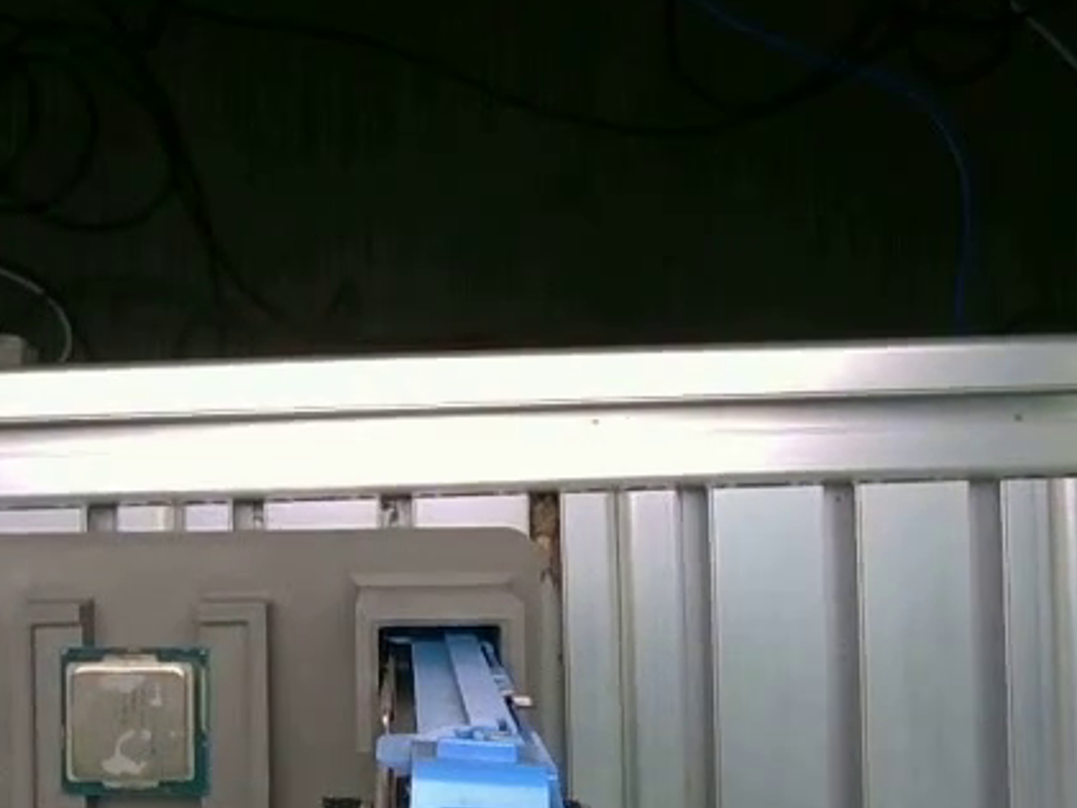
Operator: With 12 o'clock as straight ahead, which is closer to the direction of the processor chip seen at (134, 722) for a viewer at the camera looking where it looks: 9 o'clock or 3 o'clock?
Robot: 9 o'clock.
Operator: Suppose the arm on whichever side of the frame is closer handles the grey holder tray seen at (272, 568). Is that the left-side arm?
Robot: Yes.
